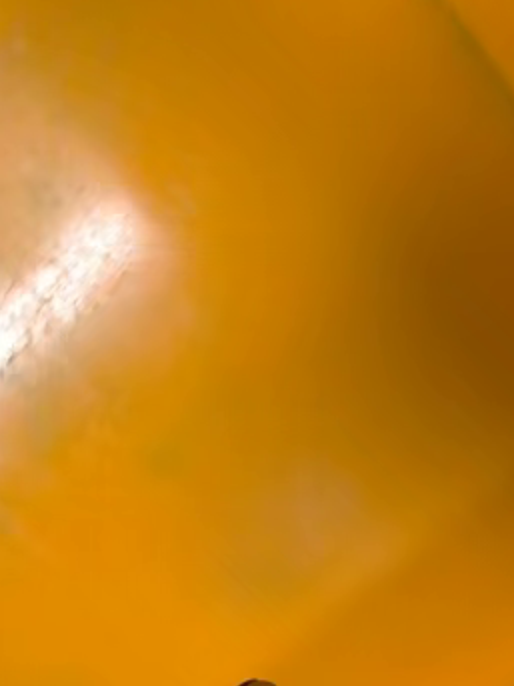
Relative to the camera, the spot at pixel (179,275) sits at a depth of 17.8 centimeters.
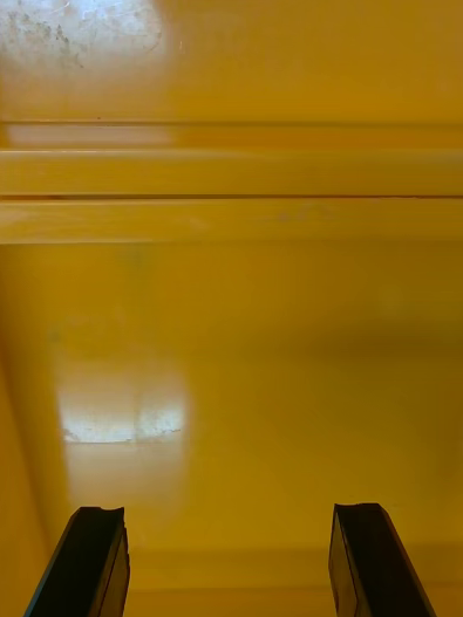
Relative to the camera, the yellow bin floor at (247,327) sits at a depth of 24.1 centimeters.
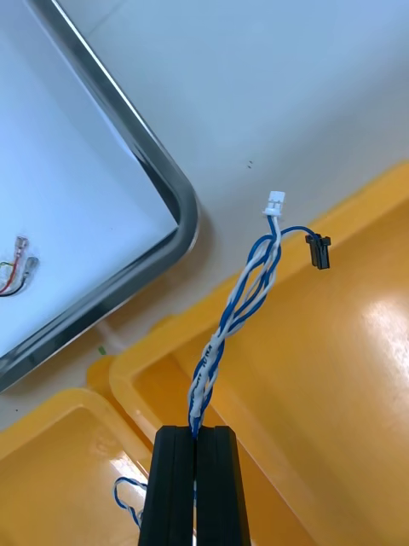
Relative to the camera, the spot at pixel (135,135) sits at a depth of 21.1 centimeters.
